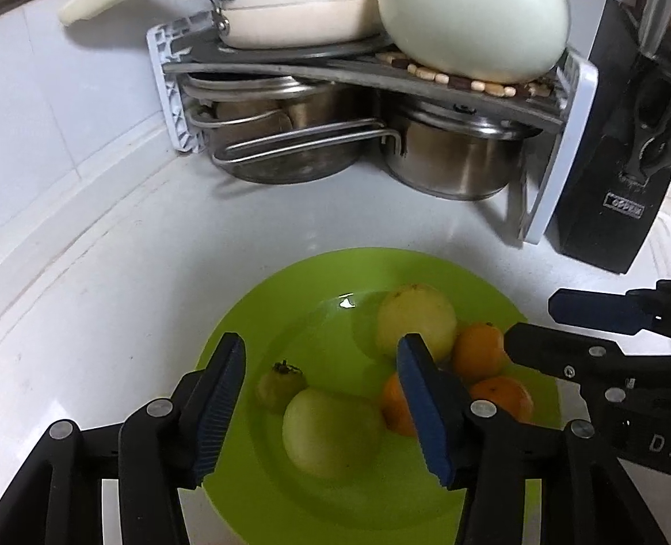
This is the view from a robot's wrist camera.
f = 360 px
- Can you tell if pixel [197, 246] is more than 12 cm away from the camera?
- Yes
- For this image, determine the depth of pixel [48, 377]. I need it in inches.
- About 7.8 in from the camera.
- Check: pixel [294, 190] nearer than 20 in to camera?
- Yes
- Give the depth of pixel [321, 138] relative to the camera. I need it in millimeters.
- About 280 mm from the camera.
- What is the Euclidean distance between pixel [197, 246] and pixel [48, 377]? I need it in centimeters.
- About 17.4 cm, straight-line.
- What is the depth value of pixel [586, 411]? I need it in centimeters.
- 18.5 cm or so.
